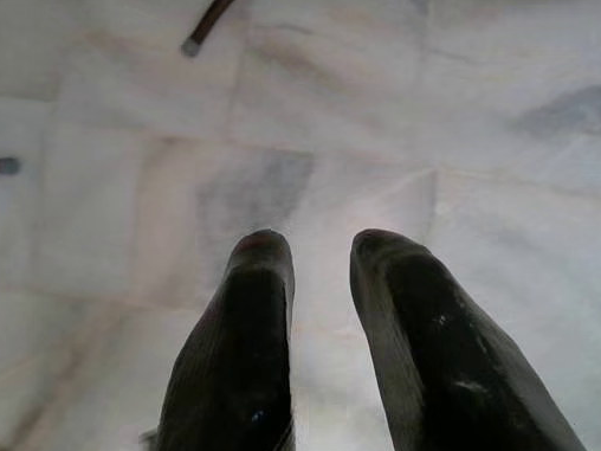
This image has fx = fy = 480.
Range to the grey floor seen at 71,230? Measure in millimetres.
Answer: 739 millimetres
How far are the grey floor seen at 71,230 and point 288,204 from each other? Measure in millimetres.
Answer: 349 millimetres
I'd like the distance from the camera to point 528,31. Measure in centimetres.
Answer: 84.5 centimetres
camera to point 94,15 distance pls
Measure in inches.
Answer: 32.5 inches
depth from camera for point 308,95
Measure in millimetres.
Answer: 774 millimetres
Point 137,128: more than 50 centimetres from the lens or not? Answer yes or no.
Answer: yes
